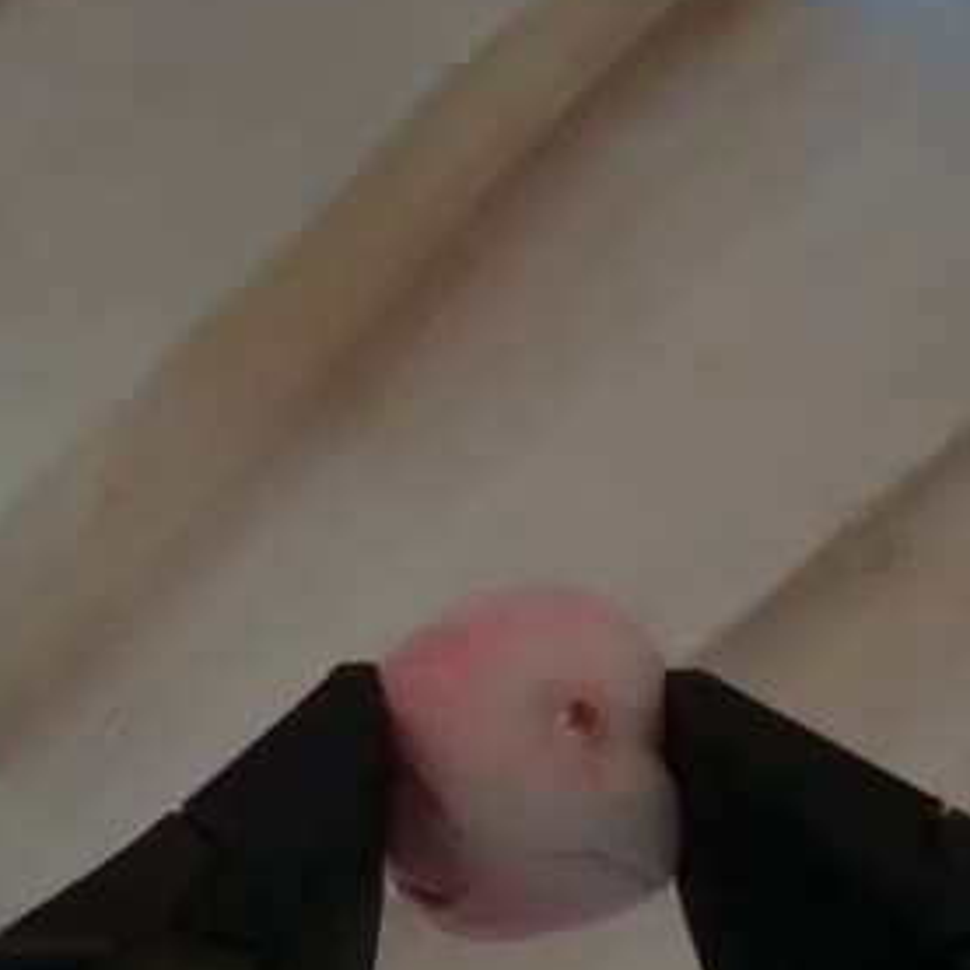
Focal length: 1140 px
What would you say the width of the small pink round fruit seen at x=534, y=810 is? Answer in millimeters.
It's about 21 mm across.
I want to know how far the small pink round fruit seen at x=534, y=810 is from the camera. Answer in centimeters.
The camera is 9.1 cm from the small pink round fruit seen at x=534, y=810.
